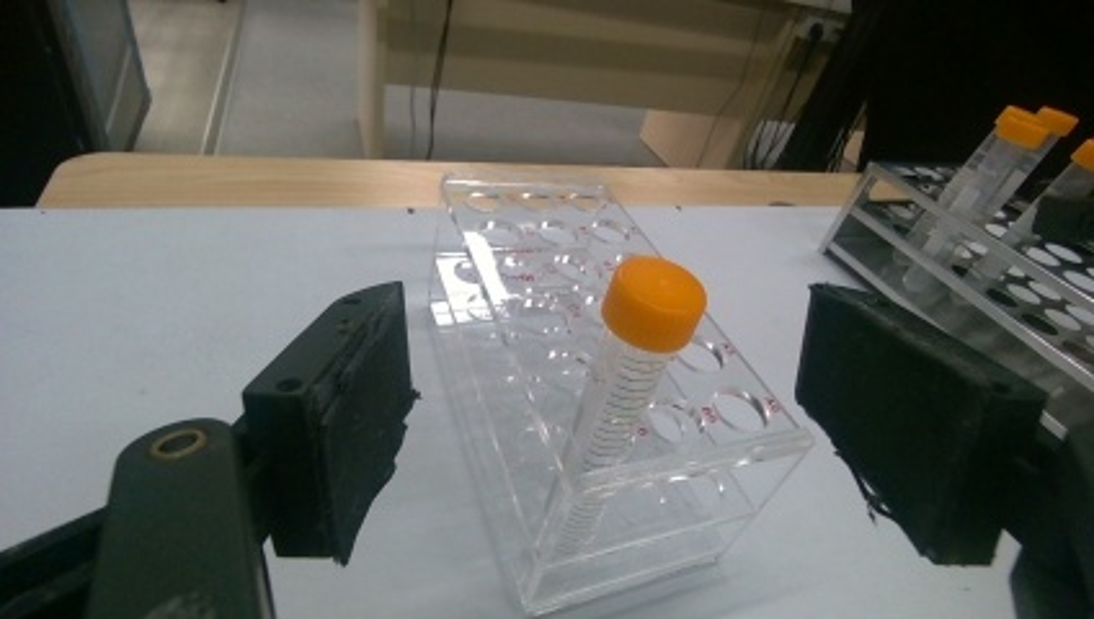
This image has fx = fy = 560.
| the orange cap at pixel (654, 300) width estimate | 19 mm |
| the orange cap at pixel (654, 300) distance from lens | 115 mm |
